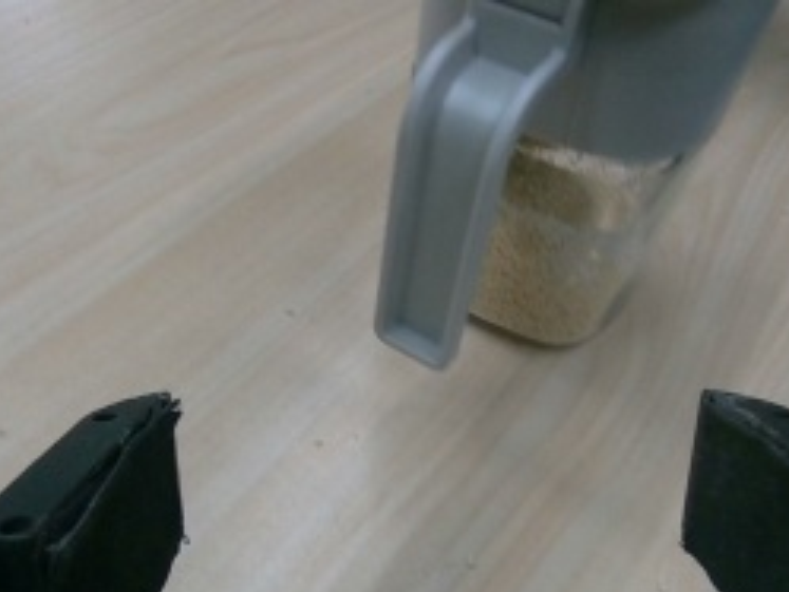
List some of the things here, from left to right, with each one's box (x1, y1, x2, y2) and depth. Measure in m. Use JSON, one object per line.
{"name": "gray plastic pitcher", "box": [377, 0, 776, 367], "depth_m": 0.135}
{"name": "clear jar", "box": [472, 136, 684, 345], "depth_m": 0.169}

